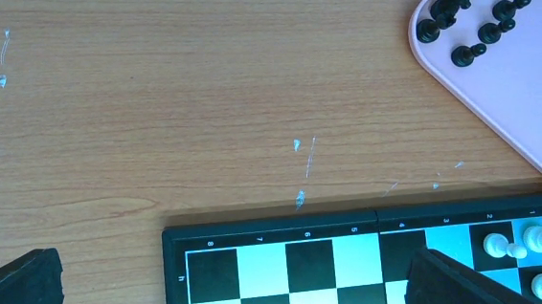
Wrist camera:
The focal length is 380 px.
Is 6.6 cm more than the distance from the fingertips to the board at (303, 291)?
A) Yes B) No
B) No
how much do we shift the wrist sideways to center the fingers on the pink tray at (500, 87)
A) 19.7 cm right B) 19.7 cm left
A) 19.7 cm right
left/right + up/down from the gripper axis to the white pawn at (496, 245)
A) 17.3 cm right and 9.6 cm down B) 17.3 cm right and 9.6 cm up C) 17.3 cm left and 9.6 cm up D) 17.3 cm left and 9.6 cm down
A) 17.3 cm right and 9.6 cm down
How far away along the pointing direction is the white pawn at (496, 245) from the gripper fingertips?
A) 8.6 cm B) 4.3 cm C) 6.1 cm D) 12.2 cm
D) 12.2 cm
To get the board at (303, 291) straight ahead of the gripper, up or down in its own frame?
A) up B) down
B) down
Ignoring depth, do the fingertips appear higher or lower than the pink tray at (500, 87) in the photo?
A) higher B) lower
B) lower
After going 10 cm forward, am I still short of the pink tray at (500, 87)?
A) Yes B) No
A) Yes
